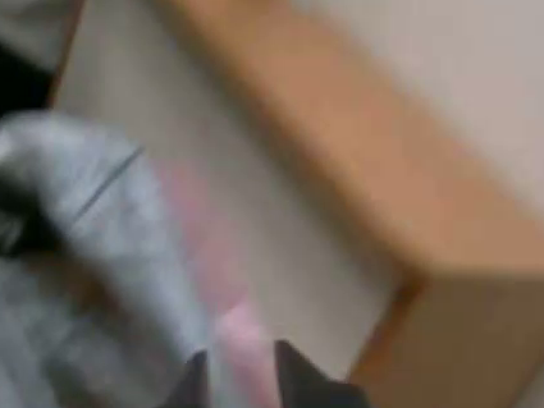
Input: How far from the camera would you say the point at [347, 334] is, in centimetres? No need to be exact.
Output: 37cm.
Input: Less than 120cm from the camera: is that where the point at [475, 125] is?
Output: Yes.
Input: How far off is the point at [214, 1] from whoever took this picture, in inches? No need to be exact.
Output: 20in.
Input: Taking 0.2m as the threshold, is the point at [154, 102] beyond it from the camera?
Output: Yes.
